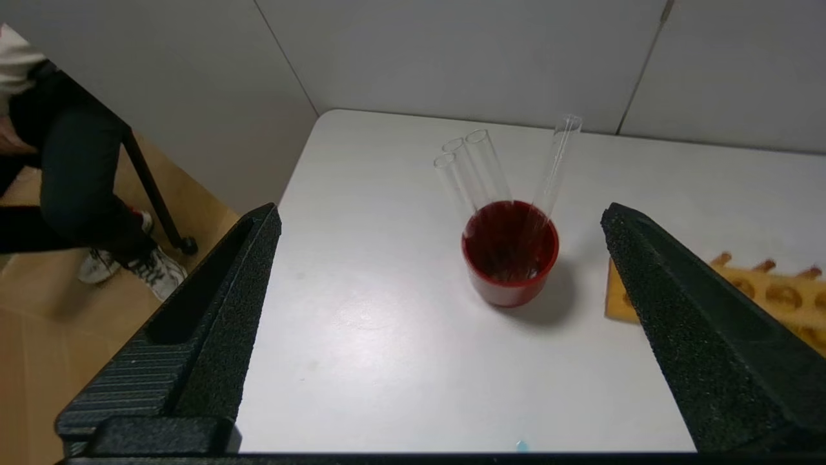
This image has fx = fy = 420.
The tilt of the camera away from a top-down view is 27 degrees.
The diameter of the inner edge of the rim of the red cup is 73 millimetres.
